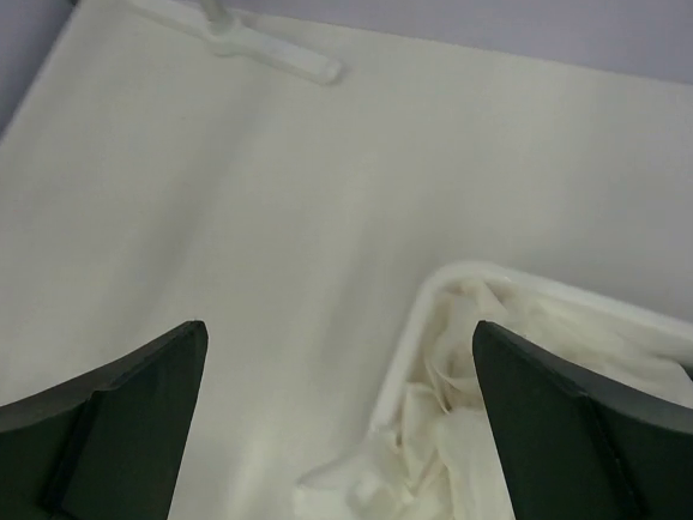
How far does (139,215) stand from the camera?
23.47 inches

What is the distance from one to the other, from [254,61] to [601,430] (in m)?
0.661

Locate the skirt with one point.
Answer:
[495,458]

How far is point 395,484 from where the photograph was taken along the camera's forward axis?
0.981 ft

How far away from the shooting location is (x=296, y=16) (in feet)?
2.116

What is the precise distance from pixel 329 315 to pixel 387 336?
2.69 inches

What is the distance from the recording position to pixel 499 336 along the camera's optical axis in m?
0.129

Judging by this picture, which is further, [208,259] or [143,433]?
[208,259]

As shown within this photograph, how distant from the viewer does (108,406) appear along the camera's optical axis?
0.087 meters

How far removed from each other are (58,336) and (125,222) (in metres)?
0.160

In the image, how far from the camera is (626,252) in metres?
0.488

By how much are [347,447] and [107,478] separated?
1.356 ft

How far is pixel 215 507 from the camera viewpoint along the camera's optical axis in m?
0.473

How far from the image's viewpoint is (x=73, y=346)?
0.554 m

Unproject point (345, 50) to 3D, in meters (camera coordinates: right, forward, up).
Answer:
(-0.001, 0.622, 0.275)

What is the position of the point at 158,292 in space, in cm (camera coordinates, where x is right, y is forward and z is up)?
(-22.4, 55.7, -4.0)

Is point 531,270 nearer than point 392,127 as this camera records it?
Yes

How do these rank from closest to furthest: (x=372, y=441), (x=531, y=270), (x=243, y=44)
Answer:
(x=372, y=441)
(x=531, y=270)
(x=243, y=44)
